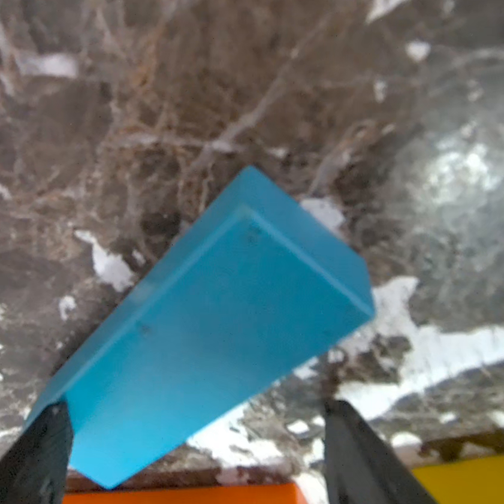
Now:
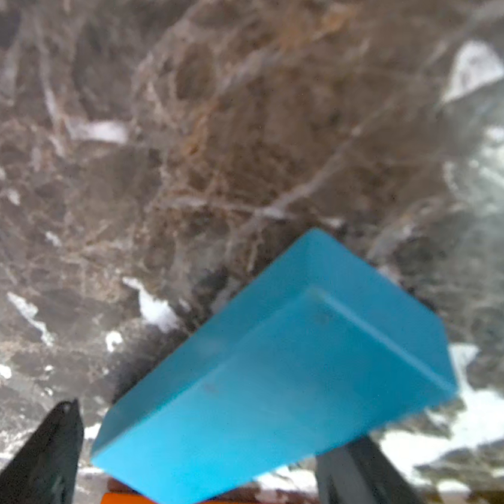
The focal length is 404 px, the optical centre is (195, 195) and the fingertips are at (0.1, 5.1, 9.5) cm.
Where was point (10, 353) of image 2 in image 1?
out of view
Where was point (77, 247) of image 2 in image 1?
[28, 199]
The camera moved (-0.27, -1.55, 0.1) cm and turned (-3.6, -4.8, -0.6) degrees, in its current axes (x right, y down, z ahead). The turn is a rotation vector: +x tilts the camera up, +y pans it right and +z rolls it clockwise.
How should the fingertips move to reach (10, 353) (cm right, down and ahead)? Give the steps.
Match in image 1: out of view, so can't triangulate
Depth by eye ≈ 12.0 cm
Right of the camera ≈ -5.5 cm
Down from the camera ≈ 4.4 cm
Offset = (right, down, depth) − fingertips = (-5.5, 4.4, 12.0) − (0.1, 5.1, 9.5) = (-5.6, -0.7, 2.5) cm
Between the fingers? no
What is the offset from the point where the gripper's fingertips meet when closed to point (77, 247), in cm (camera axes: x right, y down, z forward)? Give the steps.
Match in image 1: (28, 199)
Lens distortion: small
Without the rotation = (28, 199) rotated by (3.6, 4.8, 0.6) degrees = (66, 172)
Parallax in y = 172 − 247 = -75 px
Pixels from centre = 172 − 195 = -23 px
Depth = (focal length × move down − pixels from centre × move ahead) ÷ parallax = (404 × (-1.55) − (-23) × 0.1) ÷ (-75) = (-626.2 − (-2.3)) ÷ (-75) = -623.9 ÷ (-75) = 8.3 cm
Right of the camera = (x − centre x) × depth ÷ focal length = (77 − 195) × 8.3 ÷ 404 = -2.4 cm
Down from the camera = (y − centre y) × depth ÷ focal length = (247 − 195) × 8.3 ÷ 404 = 1.1 cm
Offset = (right, down, depth) − fingertips = (-2.4, 1.1, 8.3) − (0.1, 5.1, 9.5) = (-2.5, -4.0, -1.2) cm
Between the fingers? no
